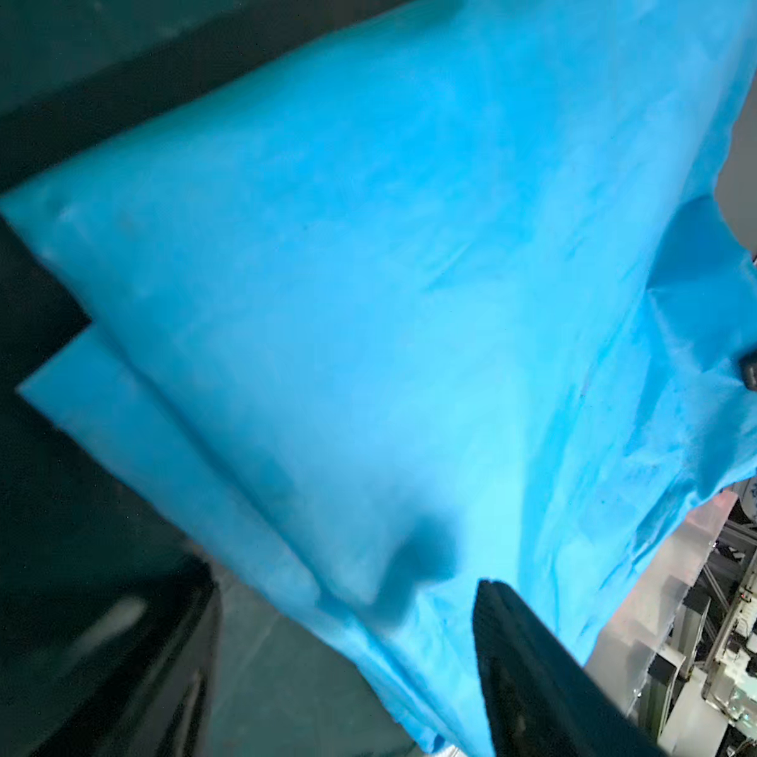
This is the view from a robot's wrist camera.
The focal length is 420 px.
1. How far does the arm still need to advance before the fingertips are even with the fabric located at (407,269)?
0.4 in
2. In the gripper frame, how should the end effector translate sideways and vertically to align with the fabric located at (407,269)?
right by 0.4 in, up by 2.7 in
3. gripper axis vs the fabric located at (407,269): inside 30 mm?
no
